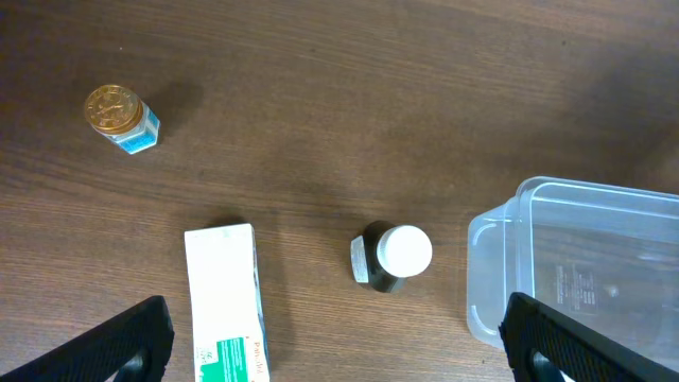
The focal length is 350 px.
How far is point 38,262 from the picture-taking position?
0.895 ft

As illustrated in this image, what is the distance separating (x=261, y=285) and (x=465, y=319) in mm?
182

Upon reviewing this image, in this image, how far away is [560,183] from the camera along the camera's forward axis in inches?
9.43

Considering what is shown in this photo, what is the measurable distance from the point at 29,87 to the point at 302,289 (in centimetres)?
30.7

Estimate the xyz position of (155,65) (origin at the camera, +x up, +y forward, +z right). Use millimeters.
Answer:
(123, 330, -179)

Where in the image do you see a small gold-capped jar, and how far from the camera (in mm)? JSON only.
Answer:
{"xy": [122, 118], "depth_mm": 261}

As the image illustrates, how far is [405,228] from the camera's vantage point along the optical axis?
0.204 m

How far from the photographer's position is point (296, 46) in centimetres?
35.7

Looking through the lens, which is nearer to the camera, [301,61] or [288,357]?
[288,357]

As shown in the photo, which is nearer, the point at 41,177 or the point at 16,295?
the point at 16,295

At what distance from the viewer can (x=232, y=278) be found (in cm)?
26.0

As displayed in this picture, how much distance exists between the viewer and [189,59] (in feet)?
1.105

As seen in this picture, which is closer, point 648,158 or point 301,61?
point 301,61

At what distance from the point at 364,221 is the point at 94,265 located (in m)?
0.228

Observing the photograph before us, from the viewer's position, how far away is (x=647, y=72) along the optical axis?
16.24 inches

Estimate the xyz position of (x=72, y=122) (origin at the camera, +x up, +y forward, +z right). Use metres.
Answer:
(0.062, 0.306, -0.241)

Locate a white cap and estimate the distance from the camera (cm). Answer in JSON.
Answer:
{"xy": [393, 258], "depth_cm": 20.1}

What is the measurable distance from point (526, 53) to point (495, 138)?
12.2cm

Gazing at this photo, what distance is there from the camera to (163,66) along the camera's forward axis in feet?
1.087
